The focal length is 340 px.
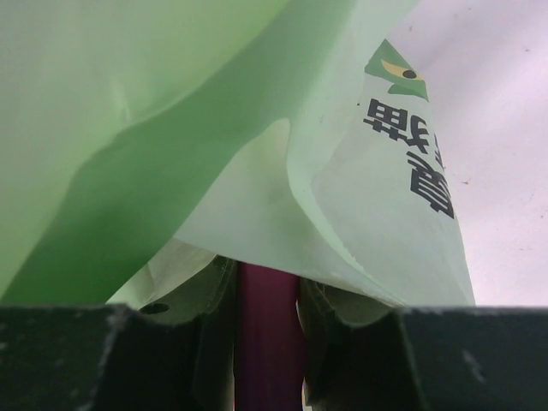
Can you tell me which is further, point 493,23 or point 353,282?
point 493,23

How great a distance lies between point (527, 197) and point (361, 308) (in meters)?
0.278

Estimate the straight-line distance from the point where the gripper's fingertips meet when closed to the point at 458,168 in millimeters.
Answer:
206

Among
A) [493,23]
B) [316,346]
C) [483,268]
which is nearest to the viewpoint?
[316,346]

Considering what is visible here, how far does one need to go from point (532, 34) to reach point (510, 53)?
17 mm

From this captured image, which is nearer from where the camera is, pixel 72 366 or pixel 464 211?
pixel 72 366

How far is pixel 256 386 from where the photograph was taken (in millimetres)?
91

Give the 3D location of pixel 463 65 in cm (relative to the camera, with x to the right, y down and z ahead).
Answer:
(14.5, -10.8, 25.3)

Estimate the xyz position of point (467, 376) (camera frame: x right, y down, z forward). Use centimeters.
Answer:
(1.8, 1.6, 3.0)

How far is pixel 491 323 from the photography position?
33mm

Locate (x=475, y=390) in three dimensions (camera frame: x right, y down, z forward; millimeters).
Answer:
(18, 16, 30)

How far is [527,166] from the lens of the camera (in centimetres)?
26.7

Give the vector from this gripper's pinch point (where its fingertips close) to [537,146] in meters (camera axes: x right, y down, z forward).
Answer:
(0.210, -0.064, 0.112)

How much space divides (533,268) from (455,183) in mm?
107

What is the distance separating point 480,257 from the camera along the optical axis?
0.295m

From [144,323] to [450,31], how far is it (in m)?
0.293

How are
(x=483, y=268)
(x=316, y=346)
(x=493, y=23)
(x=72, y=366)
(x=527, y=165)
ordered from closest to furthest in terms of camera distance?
(x=72, y=366)
(x=316, y=346)
(x=493, y=23)
(x=527, y=165)
(x=483, y=268)

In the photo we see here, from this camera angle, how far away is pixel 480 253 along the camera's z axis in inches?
11.58

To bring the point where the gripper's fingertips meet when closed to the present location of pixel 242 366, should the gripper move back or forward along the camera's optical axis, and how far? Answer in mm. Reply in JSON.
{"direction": "back", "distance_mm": 55}

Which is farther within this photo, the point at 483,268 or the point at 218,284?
the point at 483,268

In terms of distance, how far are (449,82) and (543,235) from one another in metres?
0.154

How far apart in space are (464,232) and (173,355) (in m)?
0.302

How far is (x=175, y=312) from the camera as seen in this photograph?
7.1cm

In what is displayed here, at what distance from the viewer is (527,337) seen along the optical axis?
3.2cm

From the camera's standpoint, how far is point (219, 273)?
0.101 m

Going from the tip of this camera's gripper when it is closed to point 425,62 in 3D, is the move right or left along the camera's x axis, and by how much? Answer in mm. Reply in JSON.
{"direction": "right", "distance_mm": 119}

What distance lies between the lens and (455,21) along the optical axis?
245 millimetres
